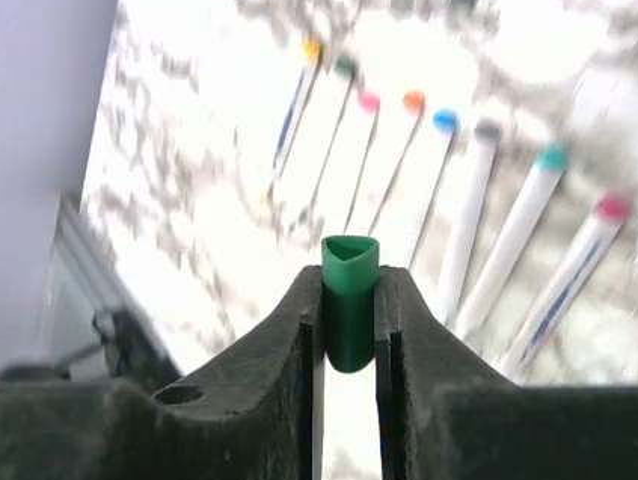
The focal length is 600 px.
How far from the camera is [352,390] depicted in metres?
0.36

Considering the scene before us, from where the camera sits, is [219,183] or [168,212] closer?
[219,183]

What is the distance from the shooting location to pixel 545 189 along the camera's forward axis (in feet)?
0.80

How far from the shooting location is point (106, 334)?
60.6cm

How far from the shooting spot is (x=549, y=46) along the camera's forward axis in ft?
0.80

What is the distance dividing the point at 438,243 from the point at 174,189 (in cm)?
28.5

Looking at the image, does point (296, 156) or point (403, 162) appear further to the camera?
point (296, 156)

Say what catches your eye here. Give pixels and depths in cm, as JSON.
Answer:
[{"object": "small green pen cap", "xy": [350, 292], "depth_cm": 13.1}]

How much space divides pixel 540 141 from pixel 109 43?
52.2 cm

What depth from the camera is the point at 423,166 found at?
305 mm

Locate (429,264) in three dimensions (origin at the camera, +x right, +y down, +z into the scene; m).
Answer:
(0.057, 0.013, 0.306)

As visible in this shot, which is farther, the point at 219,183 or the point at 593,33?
the point at 219,183

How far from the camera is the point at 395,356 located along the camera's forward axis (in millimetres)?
91

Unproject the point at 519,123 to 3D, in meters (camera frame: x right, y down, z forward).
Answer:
(0.091, -0.053, 0.260)

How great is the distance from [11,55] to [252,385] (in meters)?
0.62

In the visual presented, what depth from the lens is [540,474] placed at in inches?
1.23

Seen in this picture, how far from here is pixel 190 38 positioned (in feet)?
1.57

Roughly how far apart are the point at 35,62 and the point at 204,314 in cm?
32.6
